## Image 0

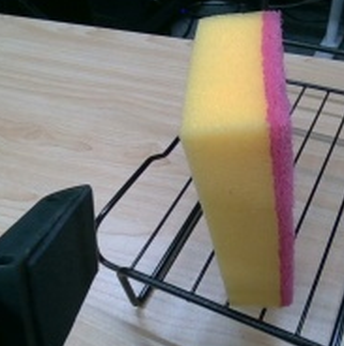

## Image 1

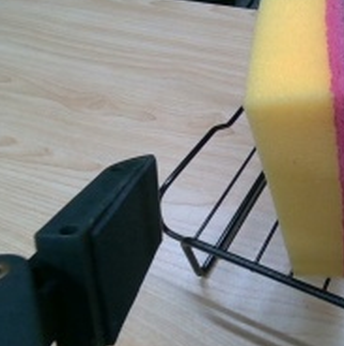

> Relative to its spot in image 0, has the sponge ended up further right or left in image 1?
right
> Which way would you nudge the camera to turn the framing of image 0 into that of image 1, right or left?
left
